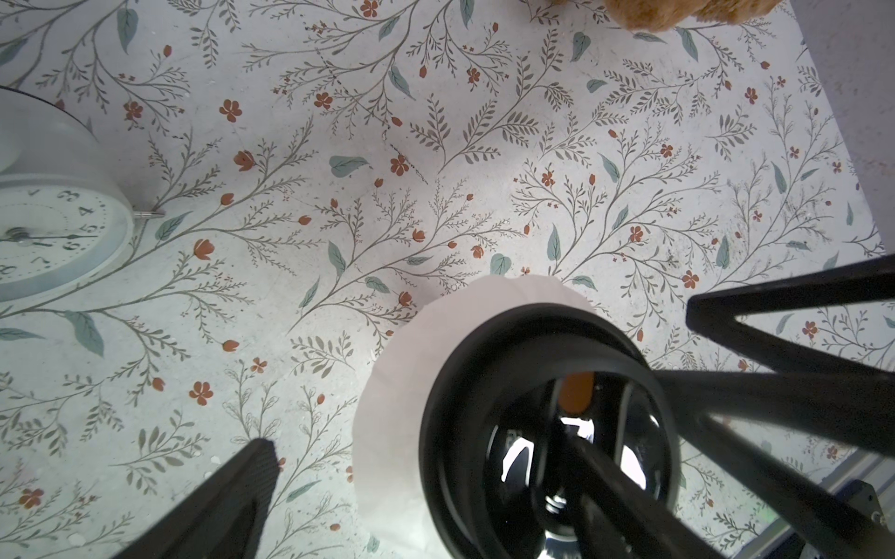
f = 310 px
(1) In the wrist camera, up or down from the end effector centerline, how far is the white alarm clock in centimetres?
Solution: up by 3.7
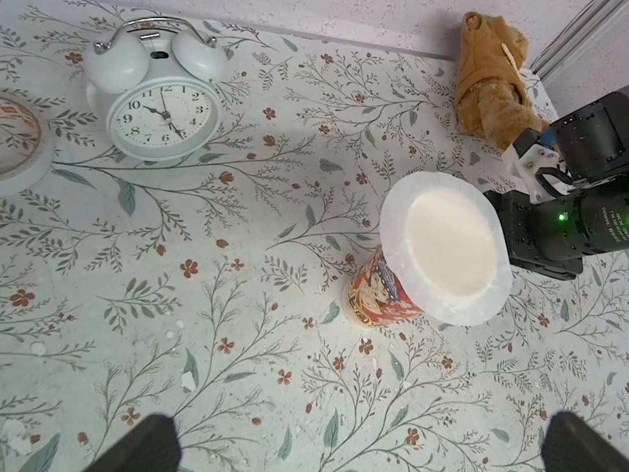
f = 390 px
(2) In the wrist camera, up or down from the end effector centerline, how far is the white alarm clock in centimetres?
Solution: up by 3.8
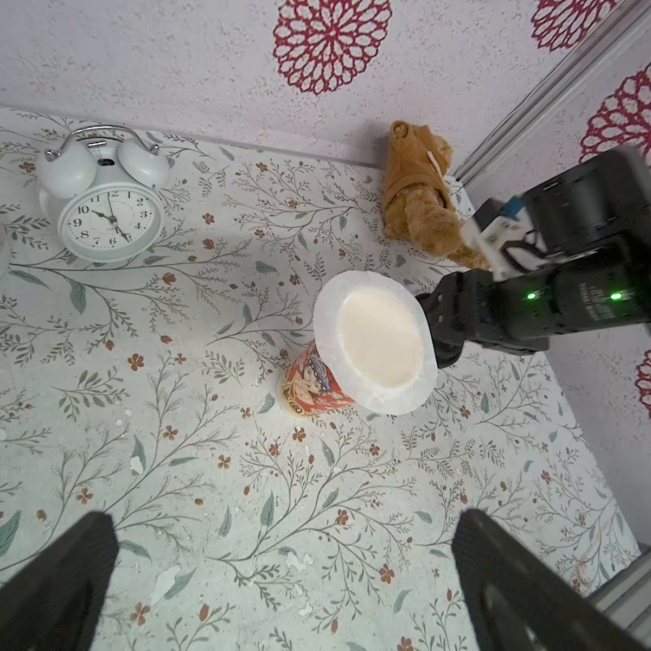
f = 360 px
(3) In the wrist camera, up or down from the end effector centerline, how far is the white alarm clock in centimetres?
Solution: up by 5.0
